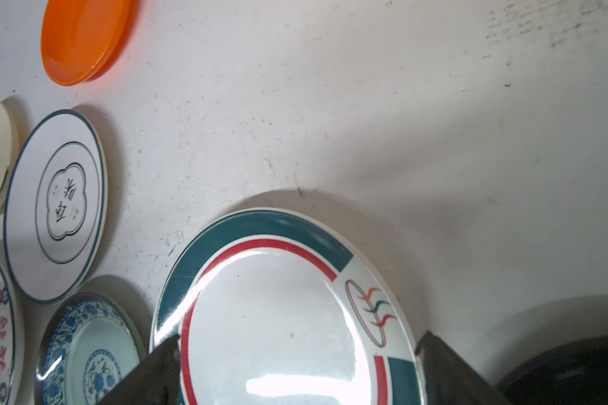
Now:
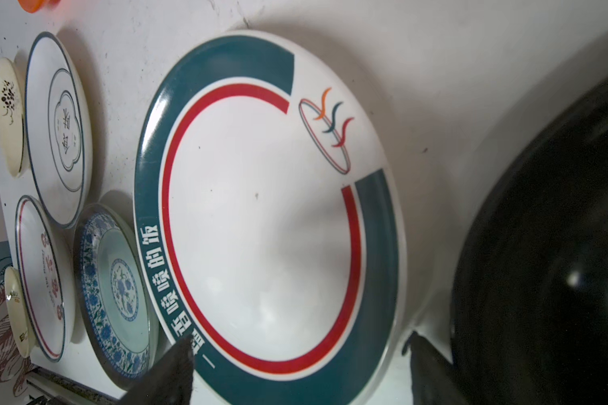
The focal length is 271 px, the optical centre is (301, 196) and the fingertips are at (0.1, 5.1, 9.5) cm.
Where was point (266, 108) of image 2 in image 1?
[313, 270]
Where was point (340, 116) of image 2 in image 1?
[384, 310]
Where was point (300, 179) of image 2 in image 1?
[337, 334]
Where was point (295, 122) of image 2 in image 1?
[339, 292]
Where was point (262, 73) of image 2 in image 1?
[316, 247]
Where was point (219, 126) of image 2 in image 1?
[264, 267]
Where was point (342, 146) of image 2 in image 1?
[381, 327]
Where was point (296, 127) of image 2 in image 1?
[340, 295]
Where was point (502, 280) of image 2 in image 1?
out of view
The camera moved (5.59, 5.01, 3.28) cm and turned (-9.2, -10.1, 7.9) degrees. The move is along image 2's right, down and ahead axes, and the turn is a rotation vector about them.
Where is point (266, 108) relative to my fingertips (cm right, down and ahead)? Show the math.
In image 1: (313, 270)
Lens distortion: small, but non-square pixels can throw off triangulation
Depth by eye ≈ 12.6 cm
Right of the camera ≈ -1.7 cm
Down from the camera ≈ -3.8 cm
Offset = (right, down, depth) - fingertips = (-1.7, -3.8, 12.6) - (0.1, 5.1, 9.5) = (-1.8, -8.9, 3.1) cm
Is that point where the fingertips would close? no
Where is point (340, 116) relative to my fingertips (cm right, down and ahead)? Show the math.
In image 1: (384, 310)
Lens distortion: small, but non-square pixels can throw off triangulation
Depth by eye ≈ 9.8 cm
Right of the camera ≈ 1.4 cm
Down from the camera ≈ -2.7 cm
Offset = (right, down, depth) - fingertips = (1.4, -2.7, 9.8) - (0.1, 5.1, 9.5) = (1.3, -7.8, 0.3) cm
Is that point where the fingertips would close? no
